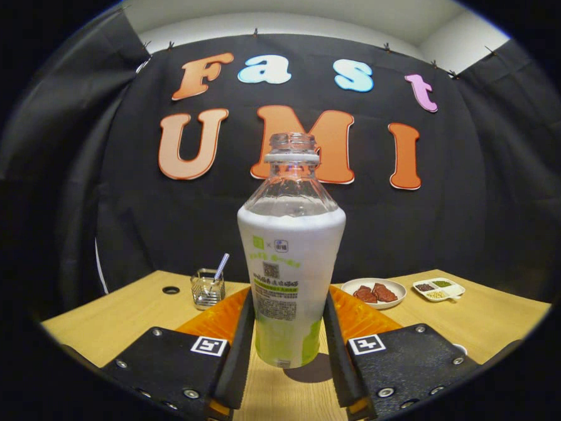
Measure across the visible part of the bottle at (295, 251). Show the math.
Real size ~ 5.1 cm
Edge pixels: (241, 240), (335, 259)
Size in the image = sqrt((335 - 241)**2 + (259 - 240)**2) = 96 px
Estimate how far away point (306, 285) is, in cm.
10.1
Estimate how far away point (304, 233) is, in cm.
9.1
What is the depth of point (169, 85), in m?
0.671
